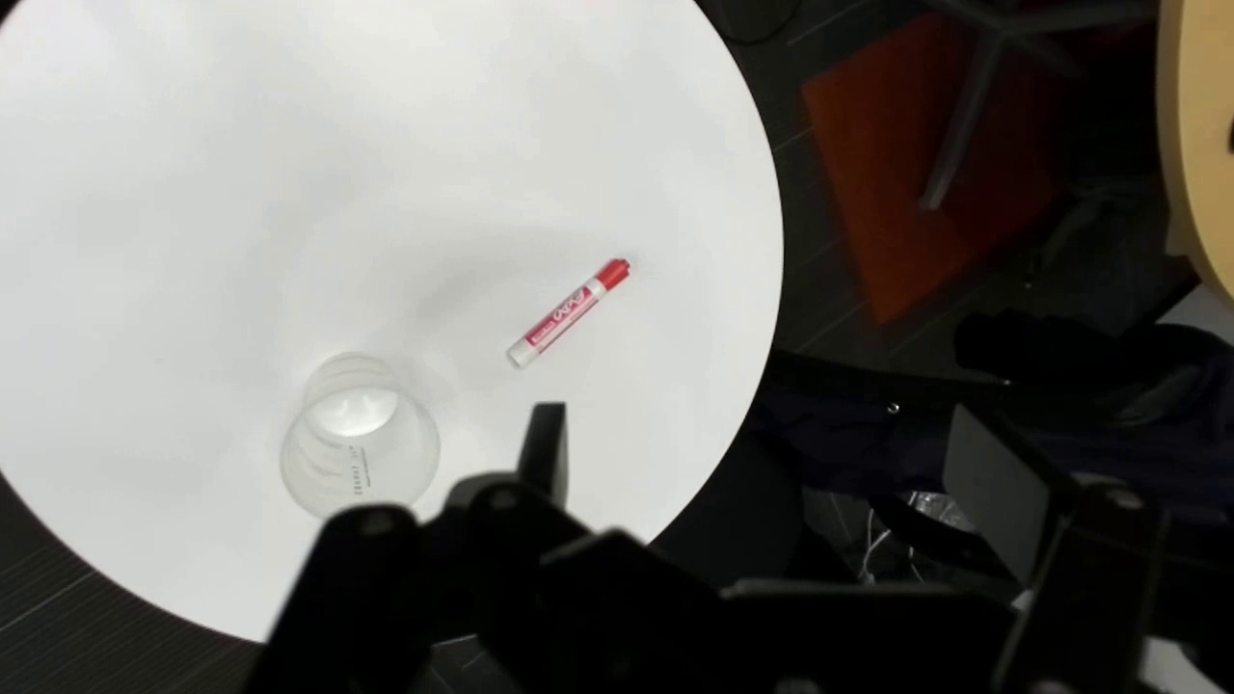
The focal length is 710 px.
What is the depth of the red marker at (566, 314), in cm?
55.6
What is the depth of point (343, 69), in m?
0.461
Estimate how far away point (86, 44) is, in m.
0.407
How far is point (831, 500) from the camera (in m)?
1.809
